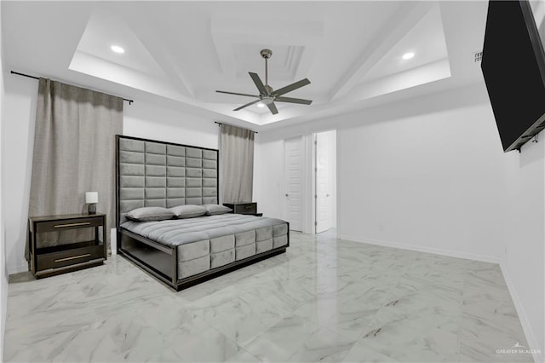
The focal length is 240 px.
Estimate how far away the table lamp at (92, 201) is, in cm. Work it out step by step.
Opposite edges: (91, 191), (91, 214)
Physical span ~ 32.0 cm
Apparent span = 214 - 191 = 23 px
Distance from the camera = focal length * physical span / apparent span = 240 * 32.0 / 23 = 333.9 cm
